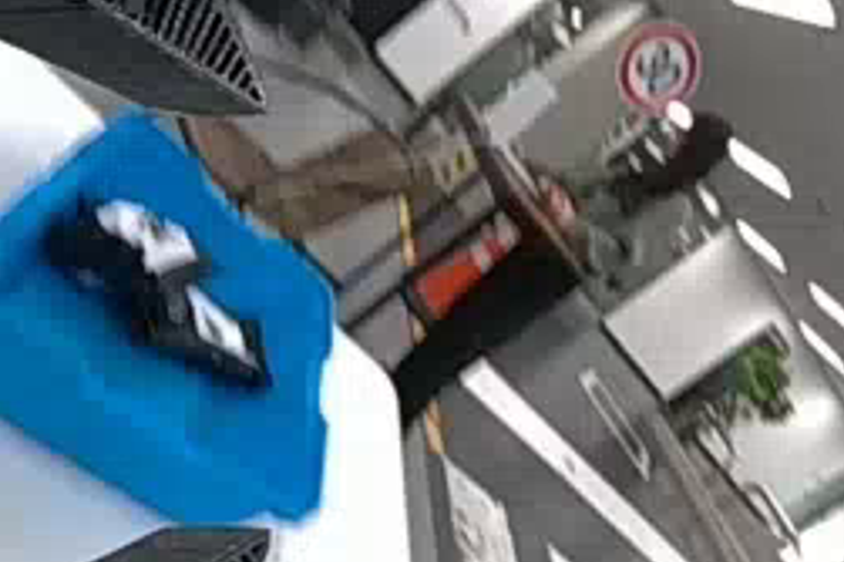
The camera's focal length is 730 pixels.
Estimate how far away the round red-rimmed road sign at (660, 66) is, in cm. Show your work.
Physical size ≈ 45.4 cm
Edges: (660, 25), (660, 112)
Size in the image = 112 − 25 = 87 px
Distance from the camera = focal length × physical size / size in the image = 730 × 45.4 / 87 = 380.9 cm
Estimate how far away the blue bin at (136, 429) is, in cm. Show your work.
Physical size ≈ 24.0 cm
Edges: (7, 215), (319, 497)
Size in the image = √((319 − 7)² + (497 − 215)²) = 421 px
Distance from the camera = focal length × physical size / size in the image = 730 × 24.0 / 421 = 41.6 cm
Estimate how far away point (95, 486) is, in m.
0.420
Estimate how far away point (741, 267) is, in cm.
784.8
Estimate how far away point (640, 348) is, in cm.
792.4
